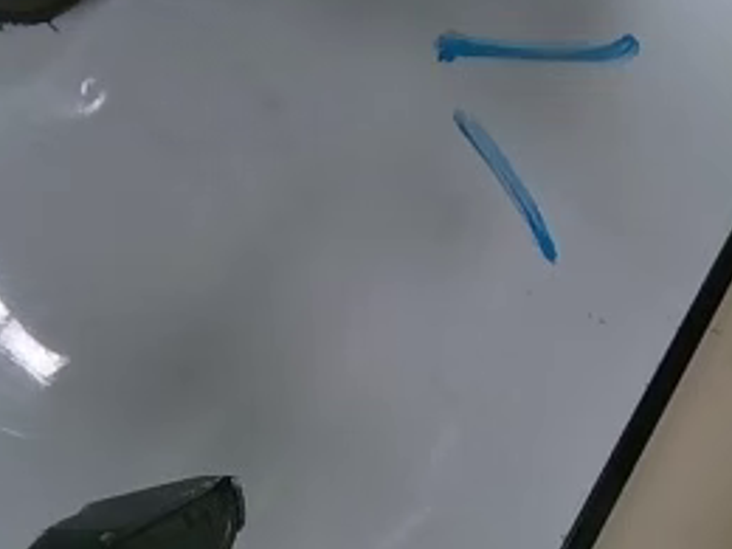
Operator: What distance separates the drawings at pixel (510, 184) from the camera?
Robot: About 0.184 m
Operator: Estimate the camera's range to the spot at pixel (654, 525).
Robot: About 0.168 m
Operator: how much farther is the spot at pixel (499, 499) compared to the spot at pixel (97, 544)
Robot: About 0.087 m
